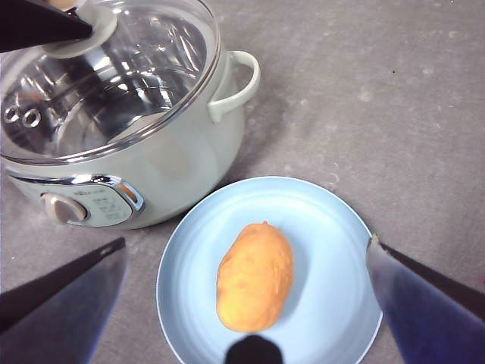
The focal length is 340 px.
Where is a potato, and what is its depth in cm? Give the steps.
Location: (255, 274)
Edge pixels: (255, 224), (255, 331)
Span in the image = 331 - 224 = 107 px
Real span: about 8.7 cm
Depth = focal length * real span / span in the image = 340 * 8.7 / 107 = 27.6 cm
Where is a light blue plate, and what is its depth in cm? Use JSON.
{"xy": [327, 324], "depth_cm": 5.8}
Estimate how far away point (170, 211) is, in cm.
34.0
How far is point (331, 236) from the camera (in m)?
0.333
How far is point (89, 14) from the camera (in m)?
0.327
